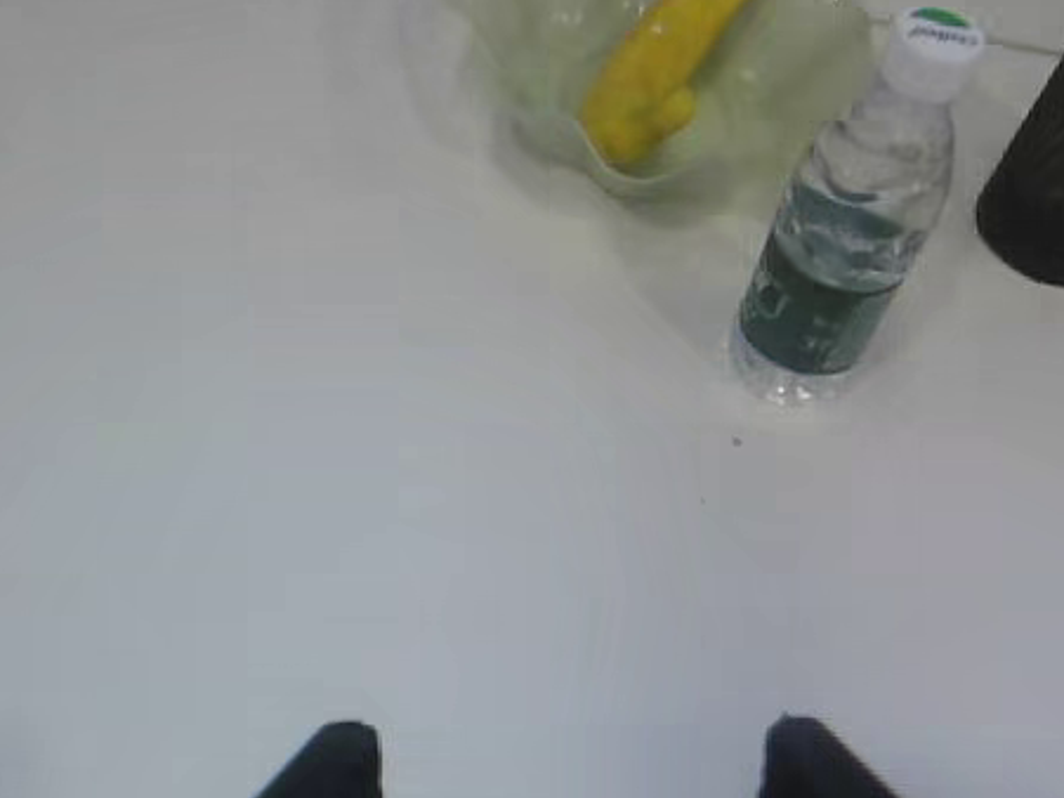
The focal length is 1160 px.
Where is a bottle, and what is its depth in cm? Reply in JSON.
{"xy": [867, 194], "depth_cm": 43.1}
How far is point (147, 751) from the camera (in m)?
0.411
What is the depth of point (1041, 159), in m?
0.559
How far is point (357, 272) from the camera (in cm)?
53.8
